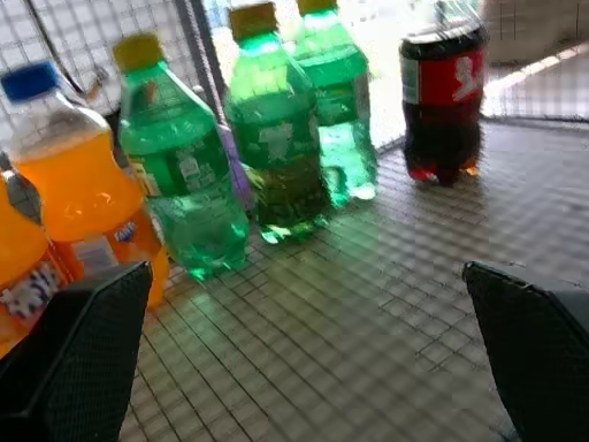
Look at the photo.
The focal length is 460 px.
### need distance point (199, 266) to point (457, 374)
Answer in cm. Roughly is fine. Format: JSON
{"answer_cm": 18}

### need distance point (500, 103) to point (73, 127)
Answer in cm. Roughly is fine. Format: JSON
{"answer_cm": 41}

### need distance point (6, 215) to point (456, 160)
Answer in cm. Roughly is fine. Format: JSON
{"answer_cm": 32}

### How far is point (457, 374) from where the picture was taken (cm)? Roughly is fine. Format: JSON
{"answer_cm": 20}

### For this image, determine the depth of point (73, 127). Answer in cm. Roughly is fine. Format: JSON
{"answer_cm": 26}

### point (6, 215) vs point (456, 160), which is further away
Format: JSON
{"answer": "point (456, 160)"}

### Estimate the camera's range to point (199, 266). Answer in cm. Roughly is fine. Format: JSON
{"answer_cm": 32}

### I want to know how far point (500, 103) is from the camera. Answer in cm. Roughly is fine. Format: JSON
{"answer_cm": 48}

